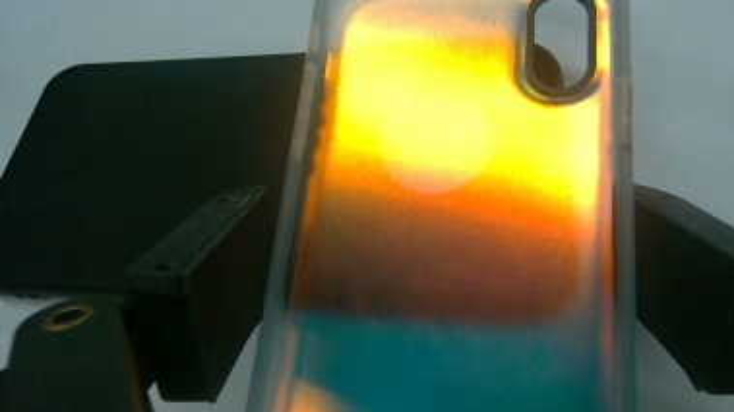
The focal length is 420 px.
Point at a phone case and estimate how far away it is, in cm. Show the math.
Location: (446, 329)
Opposite edges: (281, 215), (630, 215)
Size in the image = 630 - 281 = 349 px
True size ≈ 7.0 cm
Distance from the camera = focal length × true size / size in the image = 420 × 7.0 / 349 = 8.4 cm
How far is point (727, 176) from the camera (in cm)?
10.4
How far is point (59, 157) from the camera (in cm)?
12.5
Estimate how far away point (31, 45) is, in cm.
16.2
